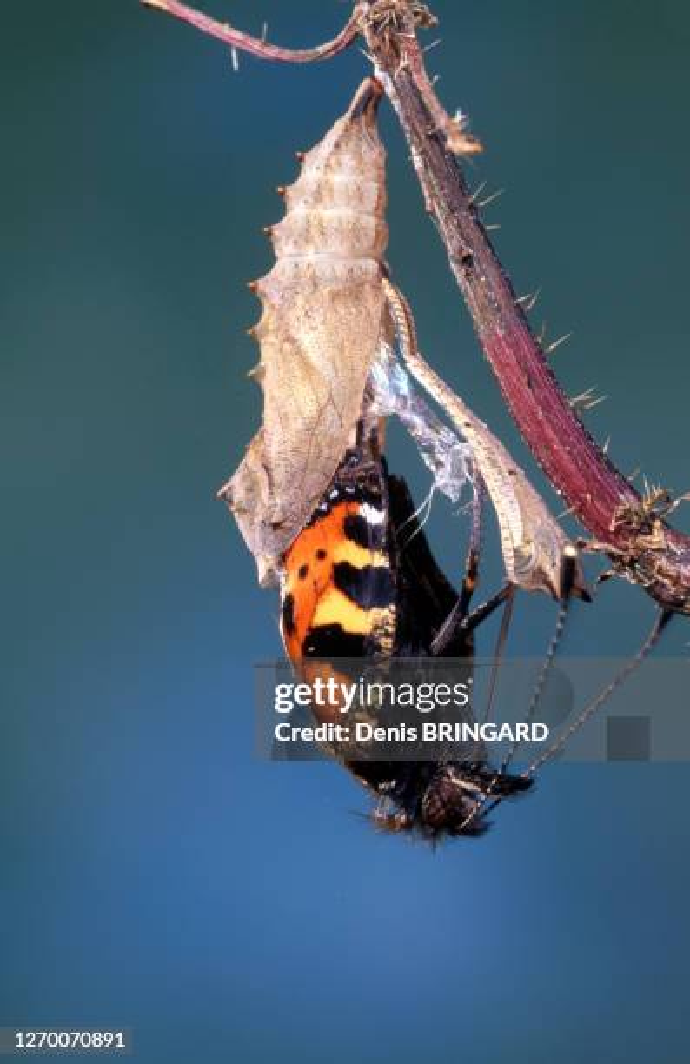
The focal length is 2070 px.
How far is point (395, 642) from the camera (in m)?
0.085
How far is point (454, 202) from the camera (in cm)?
7.6
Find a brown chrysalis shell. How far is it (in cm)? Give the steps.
Position in the image: (317, 332)
Opposite edges: (265, 583), (369, 79)
Span in the image = sqrt((369 - 265)**2 + (583 - 79)**2) = 515 px
Real span ~ 2.1 cm
Distance from the camera = focal length * real span / span in the image = 2070 * 2.1 / 515 = 8.4 cm
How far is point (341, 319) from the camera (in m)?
0.083
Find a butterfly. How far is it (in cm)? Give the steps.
Position in the image: (384, 621)
Opposite edges: (346, 454), (447, 833)
Span in the image = sqrt((447 - 346)**2 + (833 - 454)**2) = 392 px
Real span ~ 1.6 cm
Distance from the camera = focal length * real span / span in the image = 2070 * 1.6 / 392 = 8.4 cm
